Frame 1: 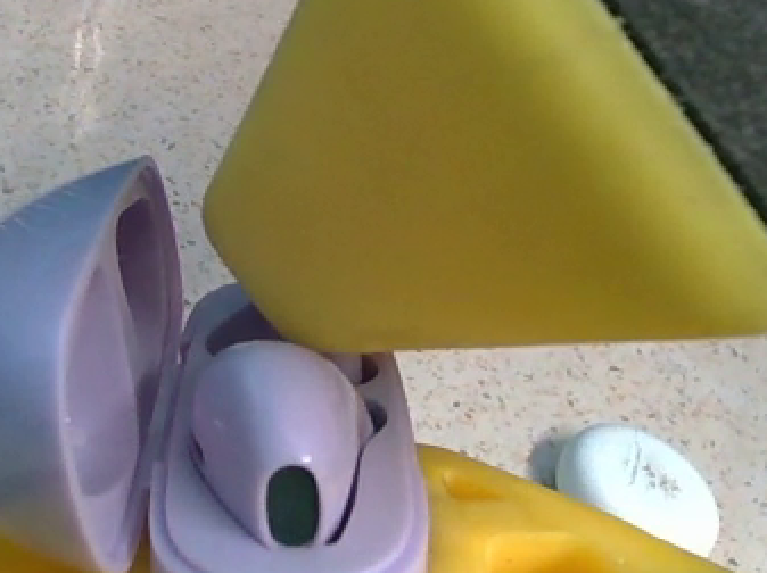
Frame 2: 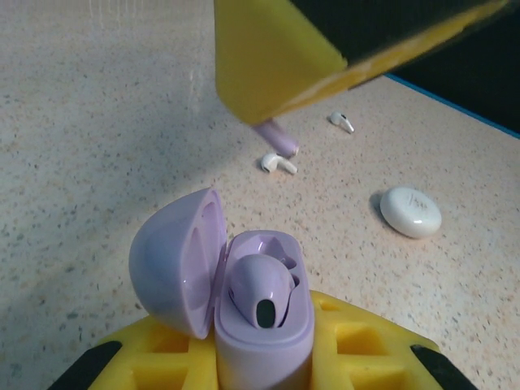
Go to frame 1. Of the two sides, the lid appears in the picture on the left.
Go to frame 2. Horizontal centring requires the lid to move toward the right.
